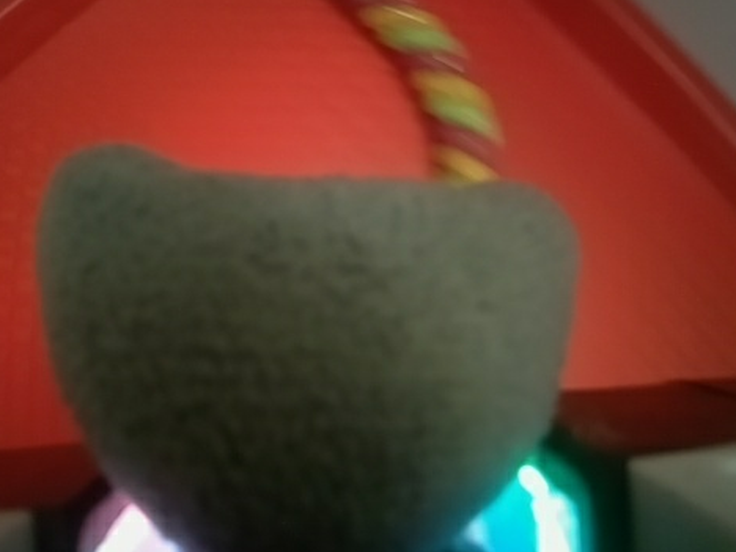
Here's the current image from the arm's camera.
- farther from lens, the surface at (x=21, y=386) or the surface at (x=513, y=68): The surface at (x=513, y=68)
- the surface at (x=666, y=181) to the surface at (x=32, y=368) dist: 235 mm
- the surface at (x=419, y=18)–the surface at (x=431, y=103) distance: 30 mm
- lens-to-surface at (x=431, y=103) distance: 178 mm
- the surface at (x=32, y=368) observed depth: 160 mm
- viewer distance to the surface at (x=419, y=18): 178 mm
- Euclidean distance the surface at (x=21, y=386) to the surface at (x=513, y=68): 206 mm
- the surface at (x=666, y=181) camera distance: 197 mm
